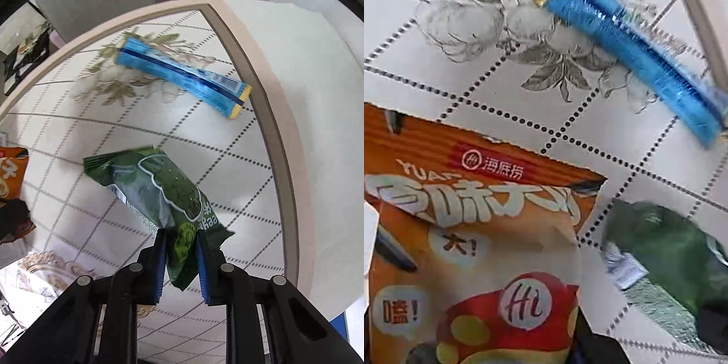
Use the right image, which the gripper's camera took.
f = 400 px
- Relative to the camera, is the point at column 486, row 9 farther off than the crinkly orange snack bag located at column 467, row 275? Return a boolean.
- true
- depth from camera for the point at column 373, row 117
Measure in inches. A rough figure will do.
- about 4 in
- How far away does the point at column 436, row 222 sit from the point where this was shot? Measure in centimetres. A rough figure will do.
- about 9 cm
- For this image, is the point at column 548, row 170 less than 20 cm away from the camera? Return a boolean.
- true
